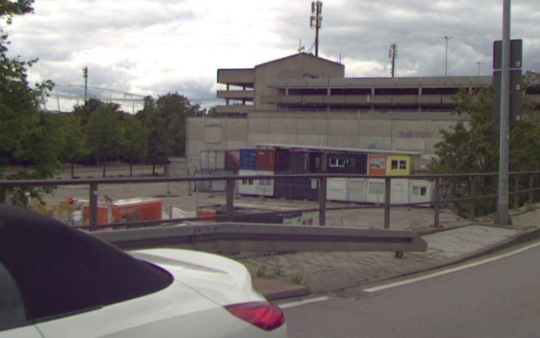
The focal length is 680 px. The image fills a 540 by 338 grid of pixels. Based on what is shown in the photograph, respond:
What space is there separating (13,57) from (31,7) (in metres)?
3.19

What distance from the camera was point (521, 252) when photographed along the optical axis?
1151 centimetres

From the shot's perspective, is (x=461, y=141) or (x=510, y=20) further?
(x=461, y=141)

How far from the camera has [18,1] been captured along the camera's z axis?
1773cm

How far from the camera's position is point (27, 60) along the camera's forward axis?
19.7 meters

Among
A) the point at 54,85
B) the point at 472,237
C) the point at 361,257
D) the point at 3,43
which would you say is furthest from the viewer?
the point at 54,85

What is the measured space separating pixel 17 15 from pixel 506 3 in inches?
477

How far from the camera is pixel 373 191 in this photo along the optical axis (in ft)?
263

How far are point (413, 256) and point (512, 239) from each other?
12.1 ft

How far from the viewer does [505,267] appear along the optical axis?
9787mm

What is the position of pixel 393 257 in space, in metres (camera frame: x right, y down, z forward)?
(1.76, 1.22, 9.98)

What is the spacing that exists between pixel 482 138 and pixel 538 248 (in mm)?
20757

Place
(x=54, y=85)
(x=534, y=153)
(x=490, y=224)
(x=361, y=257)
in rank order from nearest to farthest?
(x=361, y=257) → (x=490, y=224) → (x=54, y=85) → (x=534, y=153)

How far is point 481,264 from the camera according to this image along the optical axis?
999 centimetres

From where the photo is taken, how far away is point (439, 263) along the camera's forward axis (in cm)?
990

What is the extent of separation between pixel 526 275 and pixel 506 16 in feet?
23.6

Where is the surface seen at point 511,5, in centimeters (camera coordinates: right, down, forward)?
(506, -333, 1456)

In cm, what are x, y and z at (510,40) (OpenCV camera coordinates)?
(505, -260, 1458)

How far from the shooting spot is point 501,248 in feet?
39.6

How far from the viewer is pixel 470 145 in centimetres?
3297

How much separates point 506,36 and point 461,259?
614 cm

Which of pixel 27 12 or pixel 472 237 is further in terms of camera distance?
pixel 27 12

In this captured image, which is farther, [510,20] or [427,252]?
[510,20]
